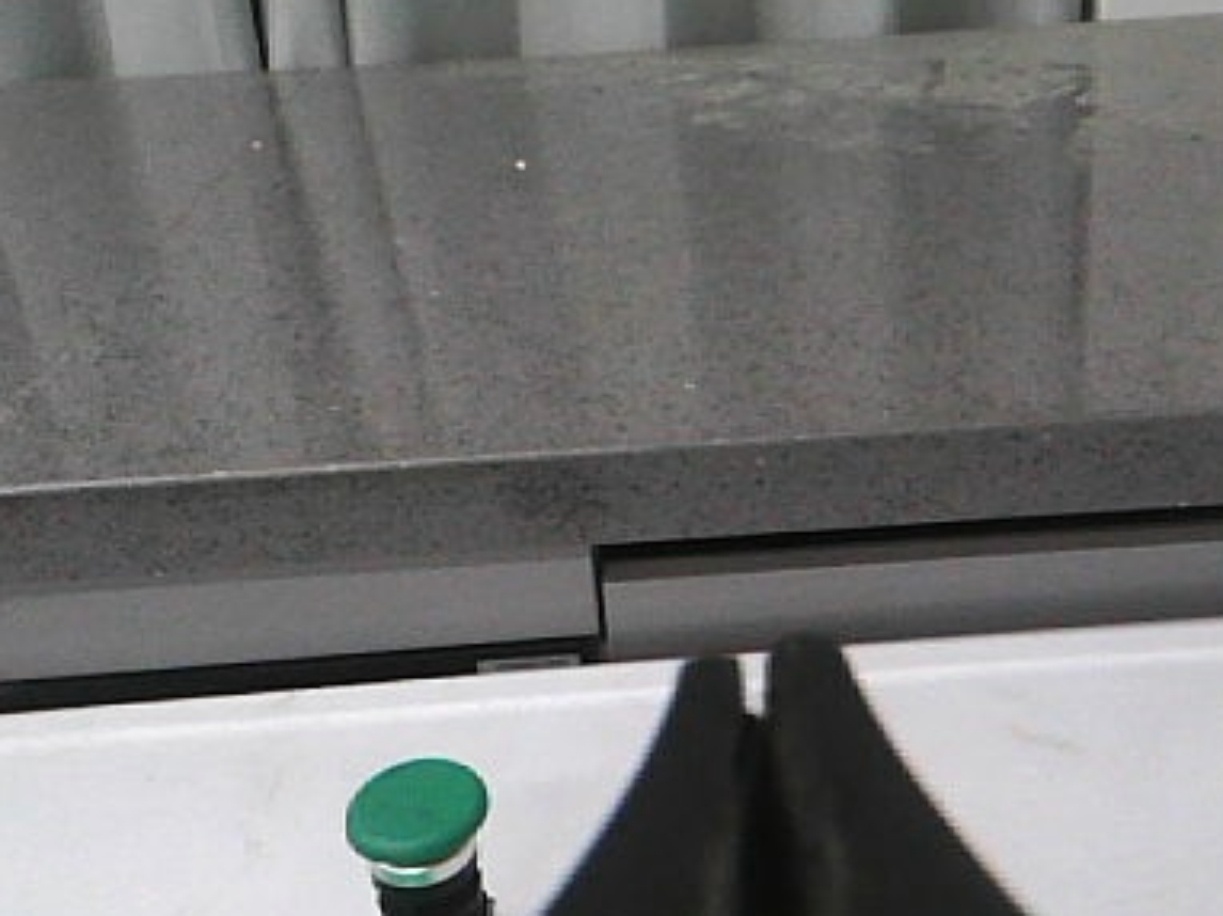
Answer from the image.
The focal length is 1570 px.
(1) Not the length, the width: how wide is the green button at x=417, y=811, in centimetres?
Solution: 4 cm
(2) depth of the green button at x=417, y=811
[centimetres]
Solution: 43 cm
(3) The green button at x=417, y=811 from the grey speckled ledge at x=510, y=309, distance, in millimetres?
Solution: 300 mm
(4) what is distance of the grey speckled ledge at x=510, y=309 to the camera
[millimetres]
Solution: 693 mm
